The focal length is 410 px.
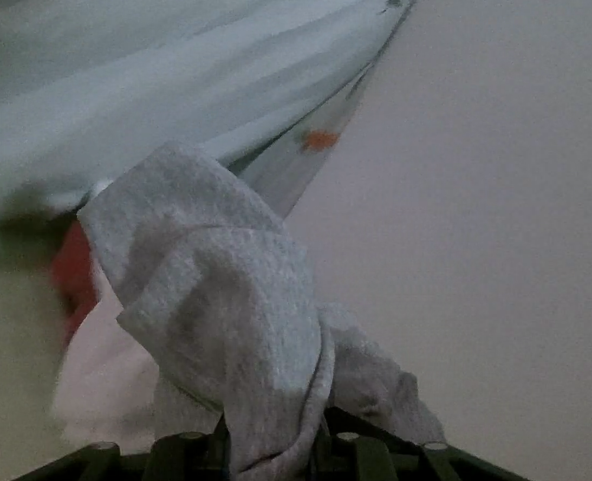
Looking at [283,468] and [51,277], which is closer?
[283,468]

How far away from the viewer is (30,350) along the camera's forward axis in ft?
1.126

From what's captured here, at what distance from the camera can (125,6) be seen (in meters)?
0.293

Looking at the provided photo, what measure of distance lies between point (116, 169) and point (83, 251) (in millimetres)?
105

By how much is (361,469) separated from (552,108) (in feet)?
1.328

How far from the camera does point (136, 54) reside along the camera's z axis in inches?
13.30

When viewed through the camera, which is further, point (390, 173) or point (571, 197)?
point (390, 173)

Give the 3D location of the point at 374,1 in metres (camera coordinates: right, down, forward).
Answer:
(0.097, -0.296, 0.426)

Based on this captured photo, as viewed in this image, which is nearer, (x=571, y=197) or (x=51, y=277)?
(x=571, y=197)

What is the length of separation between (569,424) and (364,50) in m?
0.472

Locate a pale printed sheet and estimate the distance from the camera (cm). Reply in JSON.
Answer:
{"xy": [109, 91], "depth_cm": 35.2}

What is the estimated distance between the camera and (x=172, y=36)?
0.343 meters

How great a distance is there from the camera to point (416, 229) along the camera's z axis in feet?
1.398

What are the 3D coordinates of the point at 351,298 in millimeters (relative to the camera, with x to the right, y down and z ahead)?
(65, 66, 464)

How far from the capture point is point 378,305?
441 millimetres

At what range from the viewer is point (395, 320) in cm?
42.5

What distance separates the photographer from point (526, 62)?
1.163ft

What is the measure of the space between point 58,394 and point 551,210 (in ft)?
1.559
